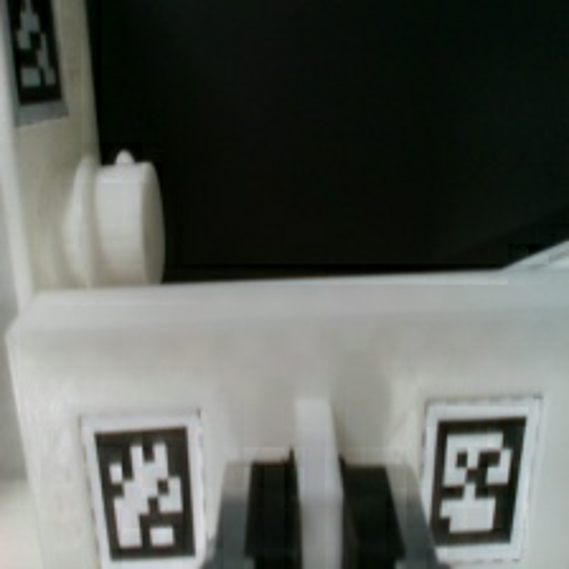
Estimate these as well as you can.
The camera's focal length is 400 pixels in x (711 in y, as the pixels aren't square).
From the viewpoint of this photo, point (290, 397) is 4.2 in away.
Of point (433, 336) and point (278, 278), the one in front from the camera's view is point (433, 336).
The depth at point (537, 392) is 4.2 in.
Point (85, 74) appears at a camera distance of 5.1 in.
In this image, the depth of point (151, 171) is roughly 4.5 in.
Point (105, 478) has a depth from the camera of 4.2 in.
